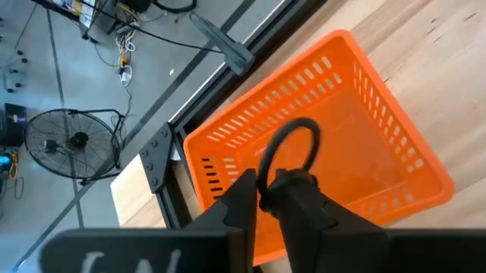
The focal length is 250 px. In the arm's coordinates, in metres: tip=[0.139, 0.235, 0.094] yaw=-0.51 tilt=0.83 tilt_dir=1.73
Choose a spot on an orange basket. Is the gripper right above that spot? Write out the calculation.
Orange basket: pixel (378, 171)
Going straight down, the gripper lands at: (333, 192)
Offset right in the image ≈ 0.034 m
Offset up in the image ≈ 0.013 m
Image right, in the arm's axes = (cos(yaw), sin(yaw)) = (cos(-0.51), sin(-0.51)) = (0.873, -0.488)
Image up, in the arm's axes = (-sin(yaw), cos(yaw)) = (0.488, 0.873)
Move = offset right × image right + offset up × image up = 0.034 × (0.873, -0.488) + 0.013 × (0.488, 0.873) = (0.036, -0.005) m
New position = tip + move = (0.139, 0.235) + (0.036, -0.005) = (0.175, 0.230) m
Length of the move = √(0.036² + (-0.005)²) = 0.036 m
Lined up (within 0.02 m)? 0.036 ≥ 0.02, so no
